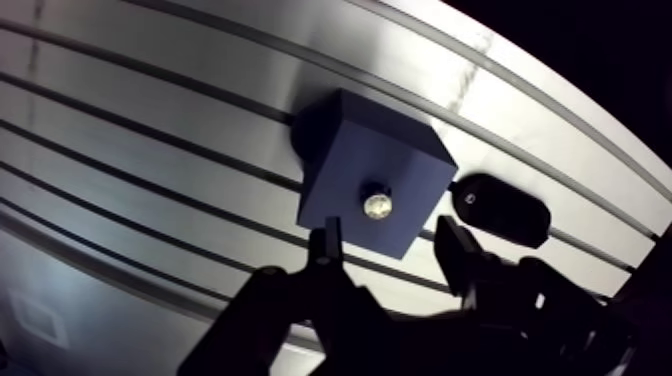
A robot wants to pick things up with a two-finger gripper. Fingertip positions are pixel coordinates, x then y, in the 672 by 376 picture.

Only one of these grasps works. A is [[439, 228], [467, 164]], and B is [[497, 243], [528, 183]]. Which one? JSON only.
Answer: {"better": "B", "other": "slips"}

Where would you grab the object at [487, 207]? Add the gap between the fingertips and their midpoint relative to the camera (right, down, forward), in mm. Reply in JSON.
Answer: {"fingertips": [[506, 243], [518, 178]], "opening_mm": 66, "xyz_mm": [162, 18, 298]}

